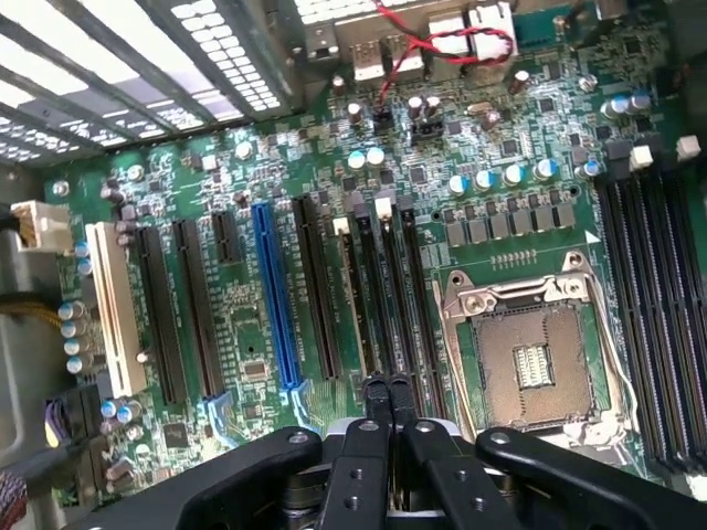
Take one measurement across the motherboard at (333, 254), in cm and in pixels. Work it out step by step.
Actual size ≈ 28.5 cm
Edges: (59, 266), (629, 242)
Apparent size = √((629 - 59)² + (266 - 242)²) = 571 px
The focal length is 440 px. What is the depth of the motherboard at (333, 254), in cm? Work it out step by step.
Depth = focal length × actual size / apparent size = 440 × 28.5 / 571 = 22.0 cm
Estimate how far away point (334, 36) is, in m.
0.186
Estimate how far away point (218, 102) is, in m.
0.194
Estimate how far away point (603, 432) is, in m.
0.202
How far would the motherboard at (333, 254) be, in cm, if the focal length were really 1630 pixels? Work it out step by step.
Depth = focal length × actual size / apparent size = 1630 × 28.5 / 571 = 81.4 cm
